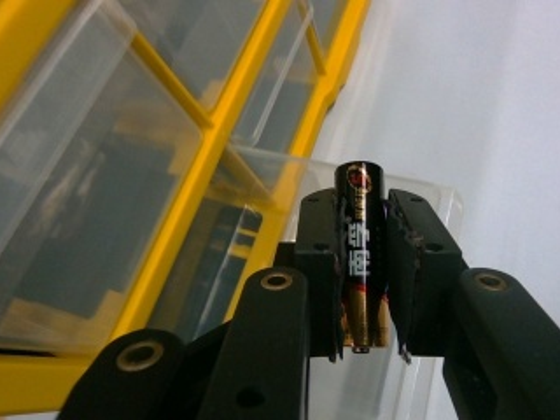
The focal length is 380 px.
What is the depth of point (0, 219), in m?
0.106
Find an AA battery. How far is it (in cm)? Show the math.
Pixel: (359, 189)
Endpoints: (358, 161), (366, 350)
Size in pixels = sqrt((366 - 358)**2 + (350 - 161)**2) = 189 px
Real size ~ 4.9 cm
Depth = focal length * real size / size in pixels = 380 * 4.9 / 189 = 9.9 cm
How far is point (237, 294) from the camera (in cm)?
26.1
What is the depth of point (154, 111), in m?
0.163
